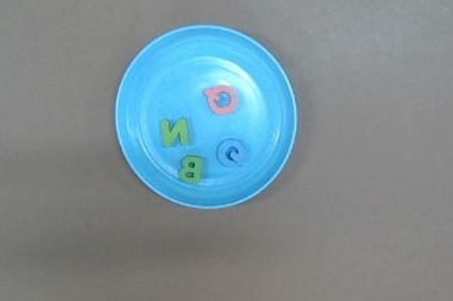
(1) Quick check: width of the blue plate seen at (206, 101)?
Solution: 19.6 centimeters
(2) In the actual world, the green letter seen at (174, 132) is how far from the blue plate seen at (206, 101)?
Solution: 4.9 centimeters
(3) How far is the green letter seen at (174, 132) from where the picture was taken?
Solution: 57.4 centimeters
